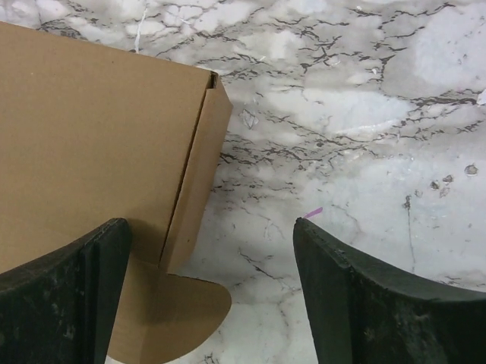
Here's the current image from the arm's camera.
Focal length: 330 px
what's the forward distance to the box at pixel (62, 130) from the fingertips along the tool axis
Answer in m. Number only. 0.037
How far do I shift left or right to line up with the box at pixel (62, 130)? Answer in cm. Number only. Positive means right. -6.9
